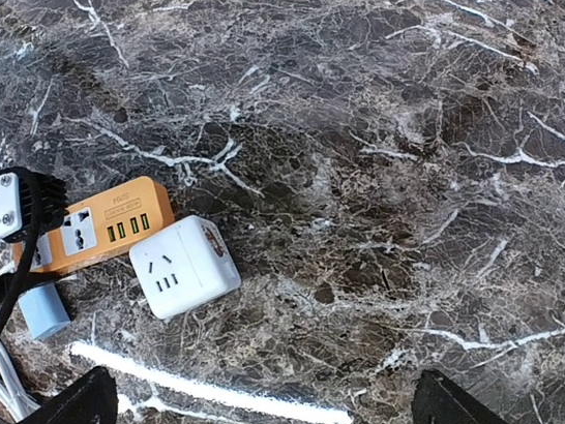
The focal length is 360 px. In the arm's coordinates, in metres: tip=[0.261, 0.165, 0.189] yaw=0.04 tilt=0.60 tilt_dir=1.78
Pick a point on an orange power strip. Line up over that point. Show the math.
Orange power strip: pixel (103, 223)
Where the gripper would land: (294, 313)
Gap right in the image ≈ -0.150 m
Gap up in the image ≈ 0.070 m
Image right, in the arm's axes = (cos(yaw), sin(yaw)) = (cos(0.04), sin(0.04)) = (0.999, 0.040)
Image up, in the arm's axes = (-sin(yaw), cos(yaw)) = (-0.040, 0.999)
Move = gap right × image right + gap up × image up = -0.150 × (0.999, 0.040) + 0.070 × (-0.040, 0.999) = (-0.153, 0.064) m
New position = tip + move = (0.261, 0.165) + (-0.153, 0.064) = (0.108, 0.229) m
Distance to move = √((-0.153)² + 0.064²) = 0.166 m
Lined up to begin with (within 0.02 m)? 0.166 ≥ 0.02, so no
